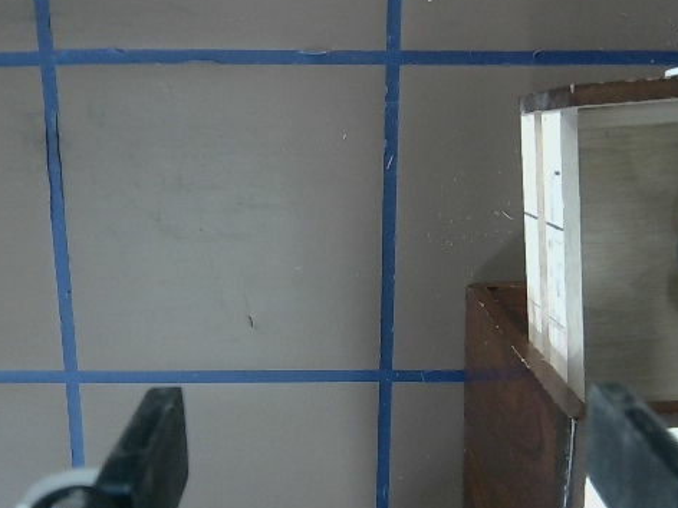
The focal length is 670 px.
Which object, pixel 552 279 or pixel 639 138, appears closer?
pixel 552 279

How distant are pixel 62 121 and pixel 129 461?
0.409 meters

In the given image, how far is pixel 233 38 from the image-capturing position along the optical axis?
457 millimetres

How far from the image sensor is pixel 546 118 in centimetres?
32.2

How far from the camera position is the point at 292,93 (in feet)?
1.531

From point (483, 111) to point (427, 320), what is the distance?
159 millimetres

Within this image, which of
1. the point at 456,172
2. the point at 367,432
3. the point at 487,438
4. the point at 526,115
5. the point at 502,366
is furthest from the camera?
the point at 367,432

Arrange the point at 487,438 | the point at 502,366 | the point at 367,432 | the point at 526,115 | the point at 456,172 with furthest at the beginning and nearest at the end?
the point at 367,432 > the point at 456,172 > the point at 487,438 > the point at 502,366 > the point at 526,115

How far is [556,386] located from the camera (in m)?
0.325

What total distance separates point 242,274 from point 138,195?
94mm

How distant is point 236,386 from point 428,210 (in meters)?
0.198

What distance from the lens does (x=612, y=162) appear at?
0.358 m

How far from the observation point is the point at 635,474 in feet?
0.392

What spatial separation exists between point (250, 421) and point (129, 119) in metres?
0.244

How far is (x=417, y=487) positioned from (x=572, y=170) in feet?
1.066

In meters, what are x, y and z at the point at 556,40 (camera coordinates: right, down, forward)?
(0.151, -0.148, 0.462)

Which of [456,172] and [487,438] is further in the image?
[456,172]

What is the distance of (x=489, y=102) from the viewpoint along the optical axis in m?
0.471

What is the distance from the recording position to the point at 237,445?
20.83 inches

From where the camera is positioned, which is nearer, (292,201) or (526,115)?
(526,115)

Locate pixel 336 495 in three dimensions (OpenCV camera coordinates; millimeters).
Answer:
(-2, 192, 541)

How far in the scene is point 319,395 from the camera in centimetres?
52.0

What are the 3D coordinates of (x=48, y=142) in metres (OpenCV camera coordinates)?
(-0.206, -0.079, 0.472)
